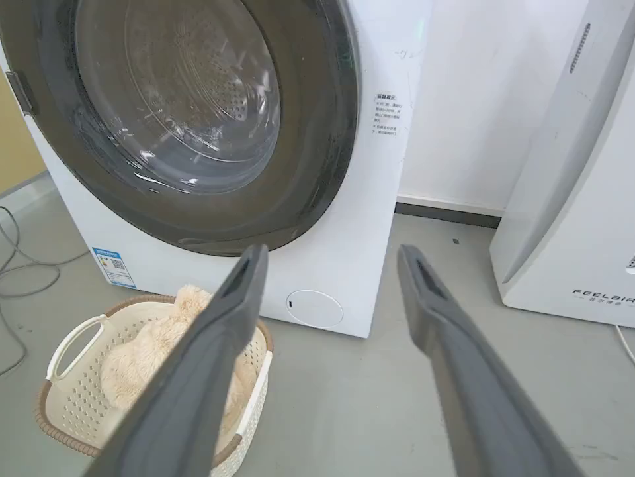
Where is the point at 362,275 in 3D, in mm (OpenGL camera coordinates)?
(75, -61, -544)

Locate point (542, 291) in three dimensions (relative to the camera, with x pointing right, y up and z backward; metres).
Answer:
(0.484, -0.113, -0.681)

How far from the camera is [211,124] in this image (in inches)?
19.65

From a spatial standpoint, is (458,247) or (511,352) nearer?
(511,352)

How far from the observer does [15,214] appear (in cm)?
102.9

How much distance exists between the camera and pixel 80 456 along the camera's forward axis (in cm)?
50.8

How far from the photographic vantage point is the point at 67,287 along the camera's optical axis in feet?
2.585

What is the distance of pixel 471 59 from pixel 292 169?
608 mm

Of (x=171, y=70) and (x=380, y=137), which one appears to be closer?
(x=380, y=137)

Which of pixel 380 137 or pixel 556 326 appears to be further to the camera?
pixel 556 326

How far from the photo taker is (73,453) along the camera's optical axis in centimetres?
51.1

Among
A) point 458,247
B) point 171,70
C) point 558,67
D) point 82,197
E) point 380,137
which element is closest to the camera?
point 380,137

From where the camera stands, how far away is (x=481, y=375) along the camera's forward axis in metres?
0.066

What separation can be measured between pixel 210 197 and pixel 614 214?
672 mm

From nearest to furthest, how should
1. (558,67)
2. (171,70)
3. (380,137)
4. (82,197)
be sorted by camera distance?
(380,137) → (171,70) → (82,197) → (558,67)

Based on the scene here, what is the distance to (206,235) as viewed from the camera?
0.519m

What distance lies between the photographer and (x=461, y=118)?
0.820 metres

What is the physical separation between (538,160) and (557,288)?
0.890ft

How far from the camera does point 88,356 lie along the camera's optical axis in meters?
0.507

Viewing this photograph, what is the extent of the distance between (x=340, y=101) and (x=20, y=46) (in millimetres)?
437

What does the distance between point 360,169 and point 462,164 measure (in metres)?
0.594

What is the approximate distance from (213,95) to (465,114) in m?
0.637

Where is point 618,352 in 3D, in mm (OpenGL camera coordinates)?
(639, -241, -652)
